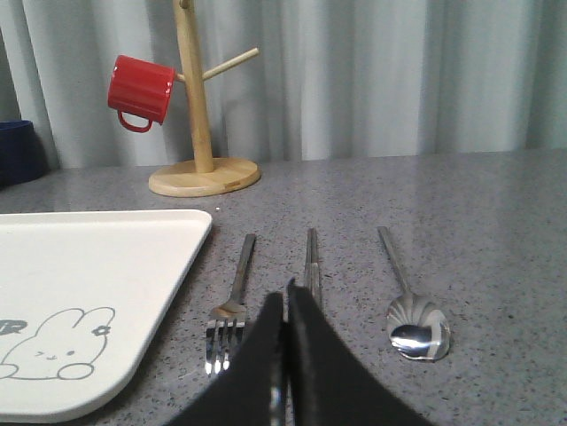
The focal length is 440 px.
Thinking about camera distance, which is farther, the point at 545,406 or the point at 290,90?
the point at 290,90

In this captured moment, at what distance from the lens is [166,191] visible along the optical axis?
0.543 meters

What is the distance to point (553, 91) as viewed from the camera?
63.4 cm

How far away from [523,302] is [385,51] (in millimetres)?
429

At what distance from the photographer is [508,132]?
25.59 inches

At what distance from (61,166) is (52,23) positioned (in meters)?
0.212

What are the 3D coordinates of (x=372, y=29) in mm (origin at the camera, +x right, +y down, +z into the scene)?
(128, -241, 613)

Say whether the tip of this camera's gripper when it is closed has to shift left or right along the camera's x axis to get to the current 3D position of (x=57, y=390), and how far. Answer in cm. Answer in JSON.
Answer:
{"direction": "left", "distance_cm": 12.4}

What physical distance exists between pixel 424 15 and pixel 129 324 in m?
0.540

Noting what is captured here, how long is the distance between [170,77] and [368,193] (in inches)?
10.64

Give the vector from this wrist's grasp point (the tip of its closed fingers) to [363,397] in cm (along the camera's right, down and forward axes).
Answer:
(1.0, -0.2, -4.9)

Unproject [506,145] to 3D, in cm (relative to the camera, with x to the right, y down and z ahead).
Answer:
(33.7, -8.5, 65.7)

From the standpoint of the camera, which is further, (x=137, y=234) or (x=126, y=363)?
(x=137, y=234)

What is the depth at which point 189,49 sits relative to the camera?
53.2 centimetres

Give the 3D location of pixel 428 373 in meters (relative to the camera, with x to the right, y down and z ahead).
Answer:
(0.080, 0.093, 0.239)

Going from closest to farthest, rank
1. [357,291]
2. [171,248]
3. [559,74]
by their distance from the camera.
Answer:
1. [357,291]
2. [171,248]
3. [559,74]

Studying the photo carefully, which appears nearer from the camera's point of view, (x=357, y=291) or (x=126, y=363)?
(x=126, y=363)

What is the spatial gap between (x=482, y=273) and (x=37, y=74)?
66.6cm

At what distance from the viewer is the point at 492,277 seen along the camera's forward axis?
12.93 inches

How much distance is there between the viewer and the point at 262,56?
634 mm

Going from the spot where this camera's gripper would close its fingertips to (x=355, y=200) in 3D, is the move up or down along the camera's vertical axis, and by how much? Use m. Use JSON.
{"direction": "up", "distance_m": 0.035}

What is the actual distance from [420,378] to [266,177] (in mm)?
394

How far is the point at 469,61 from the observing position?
0.626 meters

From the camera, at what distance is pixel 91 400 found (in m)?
0.213

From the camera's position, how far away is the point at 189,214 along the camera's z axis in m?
0.451

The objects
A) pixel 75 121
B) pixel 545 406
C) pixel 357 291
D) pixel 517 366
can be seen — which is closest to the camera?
pixel 545 406

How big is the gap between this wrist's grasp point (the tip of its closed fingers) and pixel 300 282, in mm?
220
